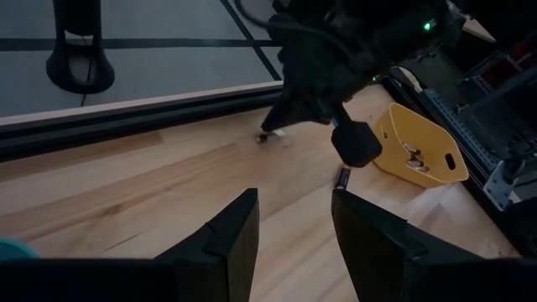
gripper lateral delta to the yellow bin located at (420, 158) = 25.5 centimeters right
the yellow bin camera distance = 47.7 centimeters
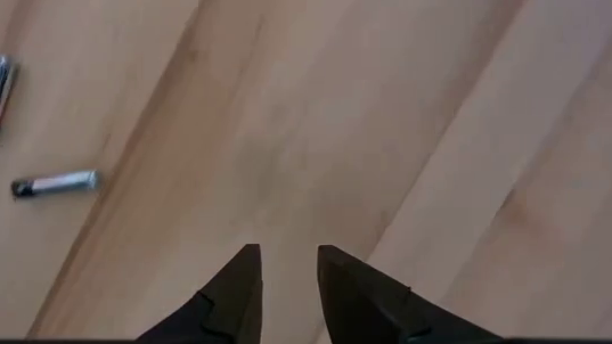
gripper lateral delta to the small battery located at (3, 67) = 13.1 centimeters left
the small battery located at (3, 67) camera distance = 17.5 centimeters
